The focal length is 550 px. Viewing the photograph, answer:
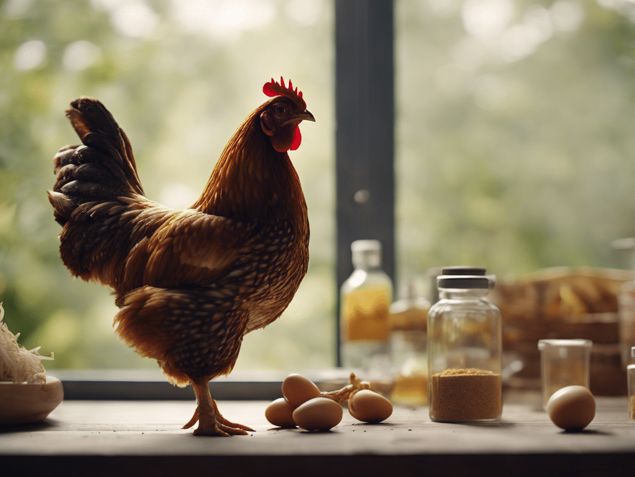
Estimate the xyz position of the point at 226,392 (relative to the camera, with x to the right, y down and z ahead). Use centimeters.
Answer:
(-23, 40, 144)

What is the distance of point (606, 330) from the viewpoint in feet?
4.21

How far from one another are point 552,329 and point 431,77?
786 mm

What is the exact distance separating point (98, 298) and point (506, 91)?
4.45 feet

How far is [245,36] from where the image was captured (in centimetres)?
161

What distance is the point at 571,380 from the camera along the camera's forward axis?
3.53 ft

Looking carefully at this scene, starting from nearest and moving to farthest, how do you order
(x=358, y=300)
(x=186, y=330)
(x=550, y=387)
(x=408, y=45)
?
1. (x=186, y=330)
2. (x=550, y=387)
3. (x=358, y=300)
4. (x=408, y=45)

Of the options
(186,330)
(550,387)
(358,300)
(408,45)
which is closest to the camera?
(186,330)

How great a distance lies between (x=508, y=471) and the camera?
604mm

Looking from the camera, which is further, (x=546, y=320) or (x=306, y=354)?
(x=306, y=354)

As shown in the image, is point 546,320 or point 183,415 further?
point 546,320

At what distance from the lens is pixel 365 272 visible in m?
1.34

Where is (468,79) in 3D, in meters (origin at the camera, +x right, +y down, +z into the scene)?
(0.45, -0.47, 1.60)

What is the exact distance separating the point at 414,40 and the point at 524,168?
1.64 ft

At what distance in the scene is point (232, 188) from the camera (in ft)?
2.84

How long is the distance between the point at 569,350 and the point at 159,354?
791 mm

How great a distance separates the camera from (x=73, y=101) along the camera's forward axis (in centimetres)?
103

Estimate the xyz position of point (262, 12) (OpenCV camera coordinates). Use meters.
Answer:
(-0.16, -0.66, 1.62)

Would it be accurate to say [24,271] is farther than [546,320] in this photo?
Yes

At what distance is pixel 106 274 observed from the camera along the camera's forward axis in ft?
3.05

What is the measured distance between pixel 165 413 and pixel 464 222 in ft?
3.19

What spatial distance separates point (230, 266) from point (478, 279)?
427 mm

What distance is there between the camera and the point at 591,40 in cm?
159
